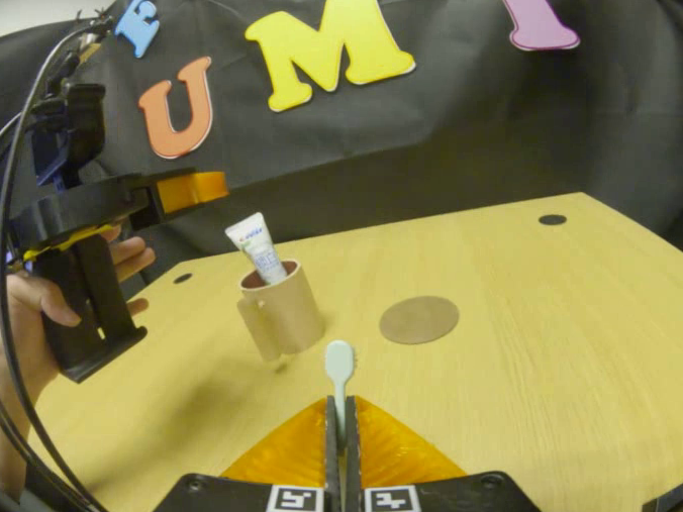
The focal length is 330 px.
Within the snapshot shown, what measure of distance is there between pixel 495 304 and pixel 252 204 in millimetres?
661

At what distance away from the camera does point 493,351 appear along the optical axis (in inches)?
10.95

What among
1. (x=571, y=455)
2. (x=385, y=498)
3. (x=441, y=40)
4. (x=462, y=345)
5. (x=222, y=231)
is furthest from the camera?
(x=222, y=231)

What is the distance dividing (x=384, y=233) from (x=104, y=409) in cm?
65.6

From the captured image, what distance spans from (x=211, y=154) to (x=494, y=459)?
0.922 m

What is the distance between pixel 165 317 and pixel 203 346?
220 millimetres

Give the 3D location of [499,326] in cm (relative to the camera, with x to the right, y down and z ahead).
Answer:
(16.9, 8.6, 31.0)

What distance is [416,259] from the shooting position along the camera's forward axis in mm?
532

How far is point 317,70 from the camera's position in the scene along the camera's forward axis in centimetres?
63.3

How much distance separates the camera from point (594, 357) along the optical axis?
213mm

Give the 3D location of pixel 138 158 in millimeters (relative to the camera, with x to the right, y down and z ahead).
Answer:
(-692, -379, 899)

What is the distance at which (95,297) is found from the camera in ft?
0.507

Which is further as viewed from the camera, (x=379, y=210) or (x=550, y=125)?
(x=379, y=210)

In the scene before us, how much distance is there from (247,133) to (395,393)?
0.748 m

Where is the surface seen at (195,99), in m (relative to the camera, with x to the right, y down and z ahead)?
(-0.421, -0.510, 0.760)

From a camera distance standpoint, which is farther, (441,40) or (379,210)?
(379,210)

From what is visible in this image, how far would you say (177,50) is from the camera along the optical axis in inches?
28.00

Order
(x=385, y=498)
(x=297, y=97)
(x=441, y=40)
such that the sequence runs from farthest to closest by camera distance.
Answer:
(x=297, y=97), (x=441, y=40), (x=385, y=498)

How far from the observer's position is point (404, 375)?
288 mm

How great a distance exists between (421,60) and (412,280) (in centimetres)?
51.6

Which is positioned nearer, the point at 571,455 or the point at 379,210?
the point at 571,455

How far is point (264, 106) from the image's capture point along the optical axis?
0.710 m

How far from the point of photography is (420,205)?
0.708 m
